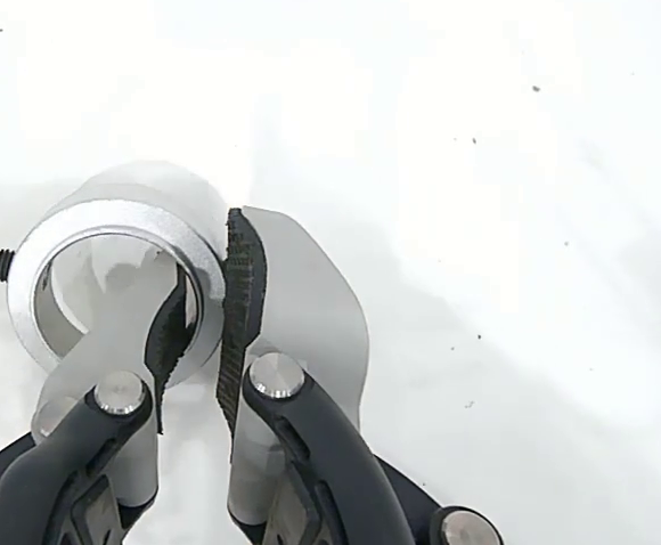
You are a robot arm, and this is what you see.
point x=554, y=461 distance from viewpoint - 15 cm
point x=554, y=461 distance from point x=165, y=74 - 14 cm
deeper object, point x=522, y=441 vs point x=301, y=67 - Point x=522, y=441
depth of point x=147, y=154 - 13 cm
camera proximity point x=111, y=47 vs point x=649, y=360 - Point x=111, y=47
distance between point x=111, y=47 and point x=522, y=441 - 14 cm
point x=165, y=74 observed depth - 12 cm
3D dist point x=147, y=154 to point x=301, y=67 - 4 cm
